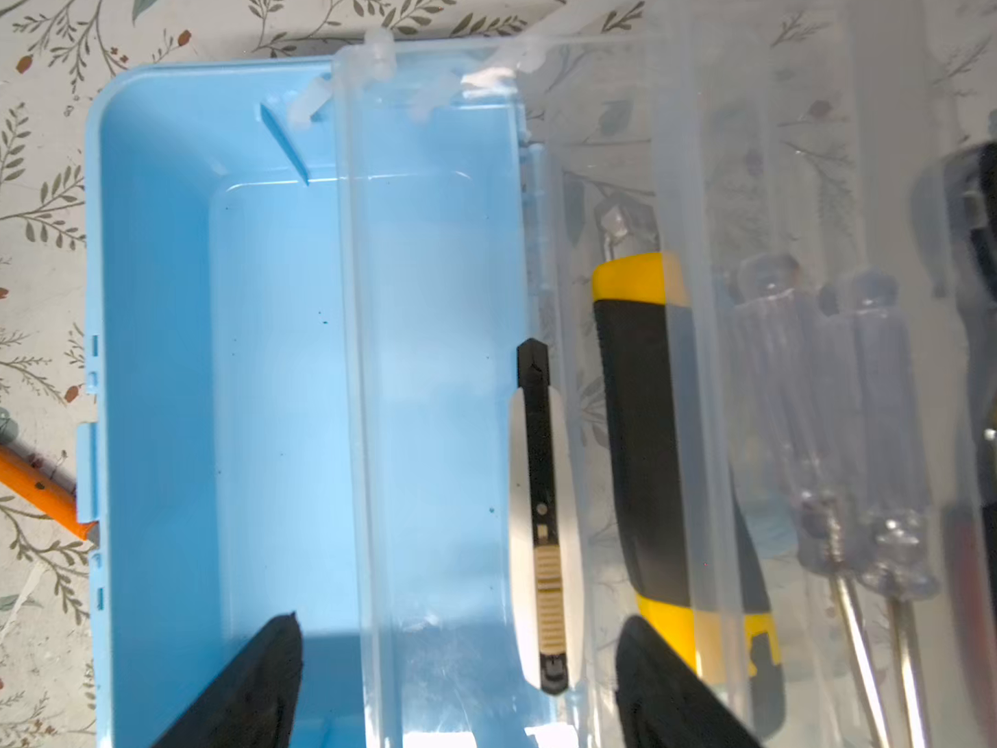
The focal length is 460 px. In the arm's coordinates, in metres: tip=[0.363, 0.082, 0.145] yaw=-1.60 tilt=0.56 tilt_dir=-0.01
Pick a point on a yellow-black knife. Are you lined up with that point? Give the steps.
Yellow-black knife: pixel (645, 419)
Where the gripper would land: (458, 519)
Gap right in the image ≈ 0.058 m
Gap up in the image ≈ 0.044 m
Image right, in the arm's axes = (cos(yaw), sin(yaw)) = (cos(-1.60), sin(-1.60)) = (-0.029, -1.000)
Image up, in the arm's axes = (-sin(yaw), cos(yaw)) = (1.000, -0.029)
Move = gap right × image right + gap up × image up = 0.058 × (-0.029, -1.000) + 0.044 × (1.000, -0.029) = (0.042, -0.059) m
New position = tip + move = (0.363, 0.082) + (0.042, -0.059) = (0.405, 0.023) m
Length of the move = √(0.042² + (-0.059)²) = 0.072 m
Lined up (within 0.02 m)? 0.072 ≥ 0.02, so no
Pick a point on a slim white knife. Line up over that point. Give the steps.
Slim white knife: pixel (540, 521)
Where the gripper would land: (458, 519)
Gap right in the image ≈ 0.027 m
Gap up in the image ≈ 0.014 m
Image right, in the arm's axes = (cos(yaw), sin(yaw)) = (cos(-1.60), sin(-1.60)) = (-0.029, -1.000)
Image up, in the arm's axes = (-sin(yaw), cos(yaw)) = (1.000, -0.029)
Move = gap right × image right + gap up × image up = 0.027 × (-0.029, -1.000) + 0.014 × (1.000, -0.029) = (0.013, -0.027) m
New position = tip + move = (0.363, 0.082) + (0.013, -0.027) = (0.376, 0.055) m
Length of the move = √(0.013² + (-0.027)²) = 0.030 m
Lined up to begin with (within 0.02 m)? 0.030 ≥ 0.02, so no
